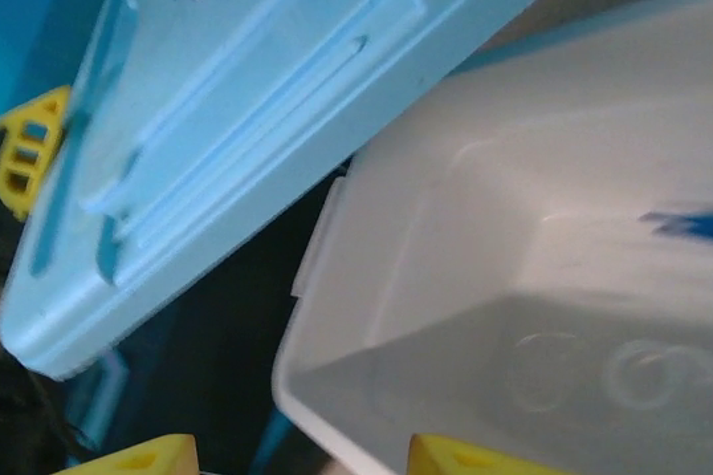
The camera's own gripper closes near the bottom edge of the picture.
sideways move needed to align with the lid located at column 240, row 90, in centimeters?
1.6 left

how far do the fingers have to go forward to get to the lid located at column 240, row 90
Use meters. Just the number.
0.077

